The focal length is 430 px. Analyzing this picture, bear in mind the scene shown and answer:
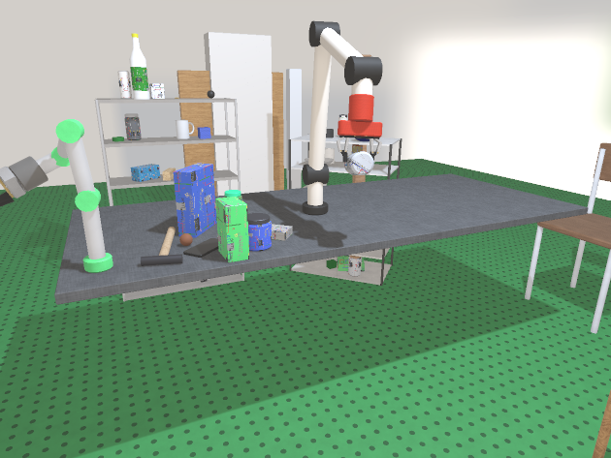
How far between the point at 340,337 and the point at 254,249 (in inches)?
35.94

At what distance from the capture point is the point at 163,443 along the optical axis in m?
1.416

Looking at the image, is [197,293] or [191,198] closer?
[191,198]

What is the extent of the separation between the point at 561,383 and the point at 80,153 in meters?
1.891

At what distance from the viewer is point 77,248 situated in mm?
1327

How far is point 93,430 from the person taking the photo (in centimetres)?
147.1

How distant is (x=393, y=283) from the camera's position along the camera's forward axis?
8.515 ft

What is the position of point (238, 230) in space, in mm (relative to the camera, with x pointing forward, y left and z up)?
(1208, 190, -6)

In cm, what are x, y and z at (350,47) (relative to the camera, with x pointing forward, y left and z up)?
(129.7, -13.6, 54.8)

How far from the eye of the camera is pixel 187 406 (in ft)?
5.199

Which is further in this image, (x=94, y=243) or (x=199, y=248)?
(x=199, y=248)

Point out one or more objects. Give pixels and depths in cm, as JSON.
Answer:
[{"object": "box", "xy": [233, 229], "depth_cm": 120.0}, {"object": "jar", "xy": [259, 231], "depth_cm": 128.7}]

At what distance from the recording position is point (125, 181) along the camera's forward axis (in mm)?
2272

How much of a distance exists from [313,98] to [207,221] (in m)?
0.579

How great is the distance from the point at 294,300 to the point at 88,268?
4.483ft

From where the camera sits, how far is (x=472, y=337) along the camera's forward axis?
2.033m

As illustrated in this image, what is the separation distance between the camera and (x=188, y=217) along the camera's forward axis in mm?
1405
